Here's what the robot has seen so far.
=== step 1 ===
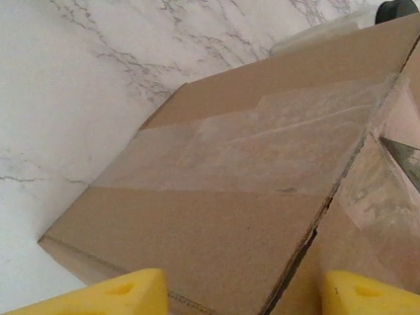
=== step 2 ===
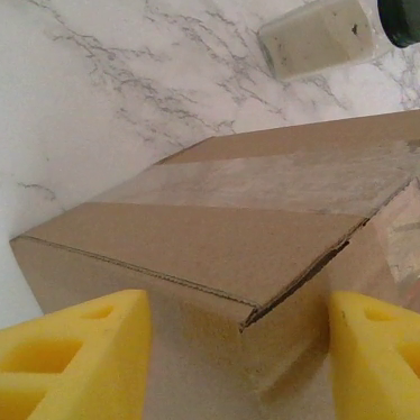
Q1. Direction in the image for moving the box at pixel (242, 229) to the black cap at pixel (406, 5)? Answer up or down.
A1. up

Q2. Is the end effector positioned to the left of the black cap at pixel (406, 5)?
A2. yes

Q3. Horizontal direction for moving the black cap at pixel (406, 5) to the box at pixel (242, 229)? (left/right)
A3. left

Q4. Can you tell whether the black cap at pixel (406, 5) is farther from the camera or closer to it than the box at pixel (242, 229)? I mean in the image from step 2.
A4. farther

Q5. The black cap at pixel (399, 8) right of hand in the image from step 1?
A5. yes

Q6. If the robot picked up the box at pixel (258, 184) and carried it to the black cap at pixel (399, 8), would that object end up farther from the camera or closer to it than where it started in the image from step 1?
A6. farther

